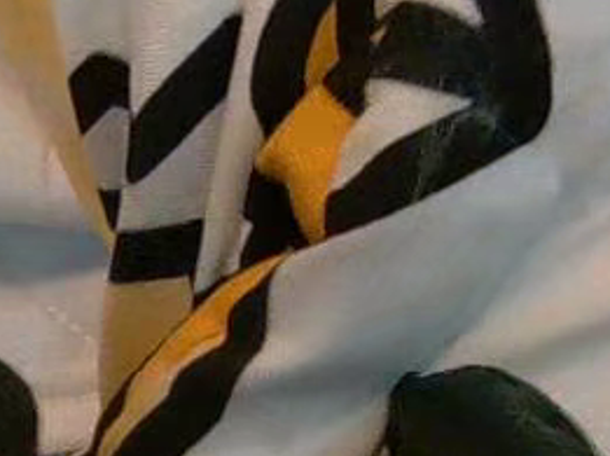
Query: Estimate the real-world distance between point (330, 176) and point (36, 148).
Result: 0.068 meters
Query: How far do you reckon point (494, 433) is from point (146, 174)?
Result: 0.045 meters
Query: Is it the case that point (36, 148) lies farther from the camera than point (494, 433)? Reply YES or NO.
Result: YES
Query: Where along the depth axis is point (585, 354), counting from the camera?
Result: 0.107 meters
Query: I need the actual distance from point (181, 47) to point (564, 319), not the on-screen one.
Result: 0.049 meters
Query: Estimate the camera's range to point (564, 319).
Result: 0.105 meters
